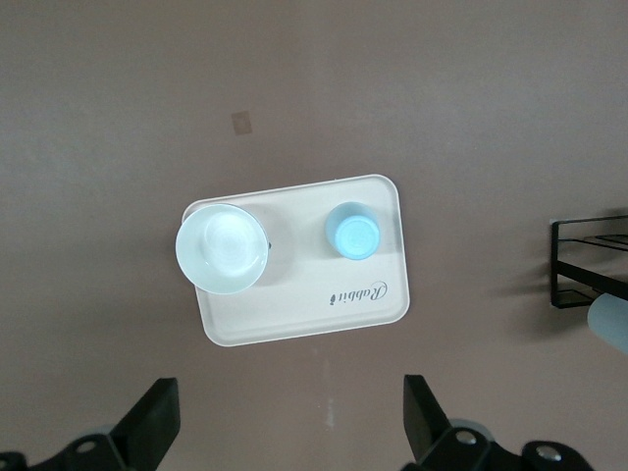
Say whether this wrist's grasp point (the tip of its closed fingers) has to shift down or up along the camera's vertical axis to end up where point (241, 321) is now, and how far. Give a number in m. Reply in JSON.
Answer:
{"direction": "down", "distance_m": 0.060}

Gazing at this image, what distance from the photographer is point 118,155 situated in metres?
0.53

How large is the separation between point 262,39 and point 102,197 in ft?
1.02

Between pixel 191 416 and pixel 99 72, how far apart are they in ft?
1.71

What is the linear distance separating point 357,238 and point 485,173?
227 mm

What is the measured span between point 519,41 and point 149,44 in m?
0.50

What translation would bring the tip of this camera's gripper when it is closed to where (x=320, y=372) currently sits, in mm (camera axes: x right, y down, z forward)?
(15, 143, 423)

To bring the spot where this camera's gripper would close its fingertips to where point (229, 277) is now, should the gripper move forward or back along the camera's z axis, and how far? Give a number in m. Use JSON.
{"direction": "forward", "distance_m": 0.370}

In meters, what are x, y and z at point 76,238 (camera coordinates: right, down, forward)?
(-0.348, -0.001, 0.545)

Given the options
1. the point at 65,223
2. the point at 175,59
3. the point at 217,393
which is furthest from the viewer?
the point at 217,393

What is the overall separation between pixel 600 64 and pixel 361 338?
50.8 cm

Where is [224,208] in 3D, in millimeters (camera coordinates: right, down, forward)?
(-120, -41, 494)

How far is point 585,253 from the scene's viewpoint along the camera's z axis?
560 mm

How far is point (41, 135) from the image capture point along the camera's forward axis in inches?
20.47

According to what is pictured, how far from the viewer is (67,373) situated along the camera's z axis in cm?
58.0

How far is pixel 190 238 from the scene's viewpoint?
1.656 feet

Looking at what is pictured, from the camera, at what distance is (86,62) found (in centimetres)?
50.5

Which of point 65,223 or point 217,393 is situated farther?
point 217,393

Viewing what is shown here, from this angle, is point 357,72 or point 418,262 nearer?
point 357,72

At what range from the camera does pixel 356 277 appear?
1.842ft

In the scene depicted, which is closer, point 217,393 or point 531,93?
point 531,93

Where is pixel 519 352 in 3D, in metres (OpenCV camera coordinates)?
(0.315, 0.176, 0.588)

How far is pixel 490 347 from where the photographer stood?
58.6 centimetres

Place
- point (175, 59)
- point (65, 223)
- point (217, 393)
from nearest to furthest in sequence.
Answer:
point (175, 59) < point (65, 223) < point (217, 393)

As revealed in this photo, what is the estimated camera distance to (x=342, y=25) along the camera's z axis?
50.2 cm

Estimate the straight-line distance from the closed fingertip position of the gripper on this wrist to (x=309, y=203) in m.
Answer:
0.39

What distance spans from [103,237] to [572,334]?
72.1 cm
